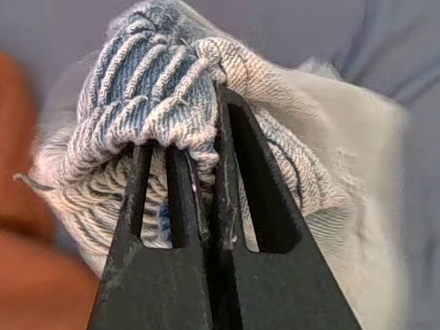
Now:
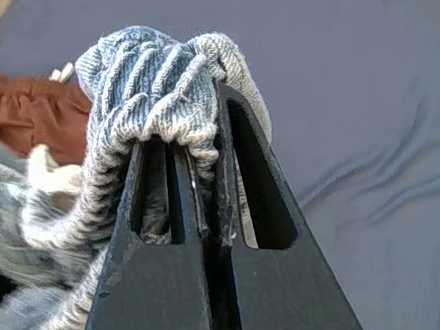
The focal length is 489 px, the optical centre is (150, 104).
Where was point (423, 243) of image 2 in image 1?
[397, 176]
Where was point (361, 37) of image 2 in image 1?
out of view
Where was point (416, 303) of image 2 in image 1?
[397, 256]
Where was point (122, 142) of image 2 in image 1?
on the gripper
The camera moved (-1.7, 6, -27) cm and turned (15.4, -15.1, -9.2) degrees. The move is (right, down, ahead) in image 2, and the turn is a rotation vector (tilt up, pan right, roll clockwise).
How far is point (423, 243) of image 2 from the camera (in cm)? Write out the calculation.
Match in image 1: (397, 176)
Lens distortion: small
Corrected for the turn = (397, 176) rotated by (-15.4, 15.1, 9.2) degrees = (596, 417)
Shift in y = 417 - 243 = 174 px
Pixels from centre = 417 - 104 = 313 px
Depth = (focal length * move down - pixels from centre * move ahead) / shift = (489 * 6 - 313 * (-27)) / 174 = (2934 - (-8451)) / 174 = 11385 / 174 = 65.4 cm
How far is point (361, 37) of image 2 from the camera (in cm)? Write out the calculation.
Match in image 1: out of view, so can't triangulate
Depth by eye ≈ 85.1 cm
